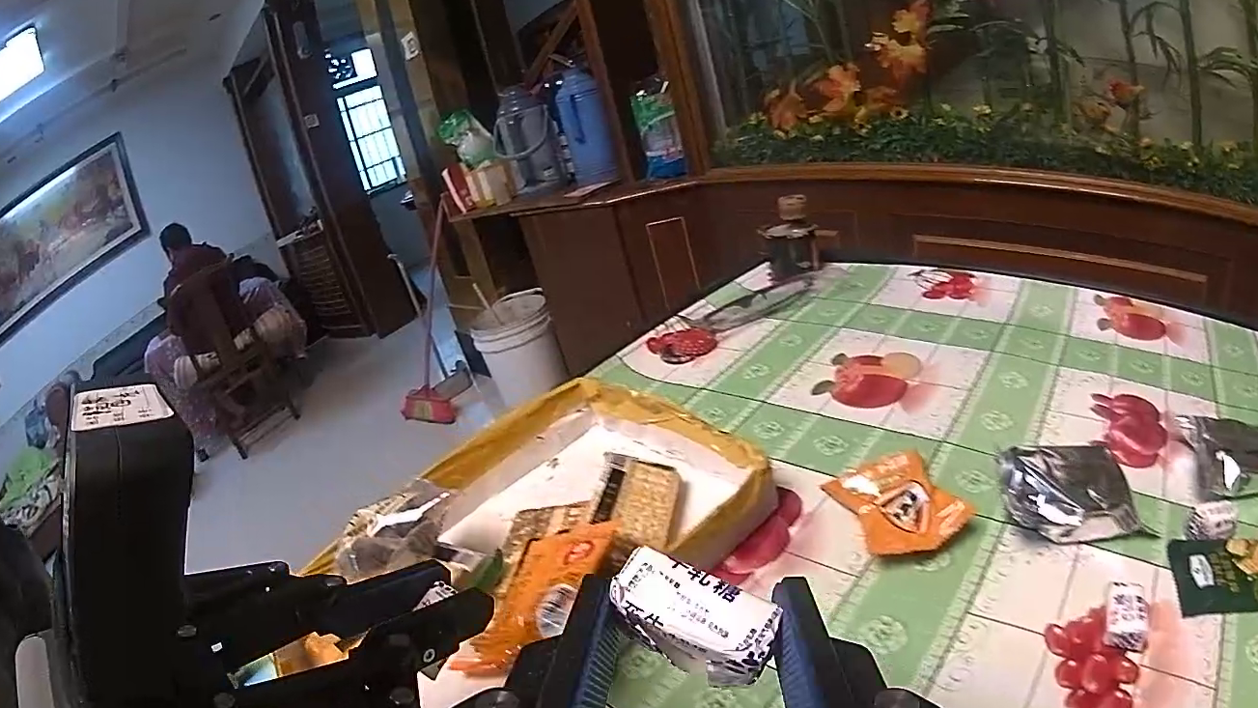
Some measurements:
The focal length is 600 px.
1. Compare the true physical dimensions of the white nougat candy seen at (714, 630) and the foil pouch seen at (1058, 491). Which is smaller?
white nougat candy
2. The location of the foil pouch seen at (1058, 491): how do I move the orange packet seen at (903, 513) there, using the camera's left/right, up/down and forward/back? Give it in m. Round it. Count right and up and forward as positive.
(0.08, 0.01, -0.03)
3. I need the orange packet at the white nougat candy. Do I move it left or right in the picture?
left
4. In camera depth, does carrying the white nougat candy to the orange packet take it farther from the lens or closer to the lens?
farther
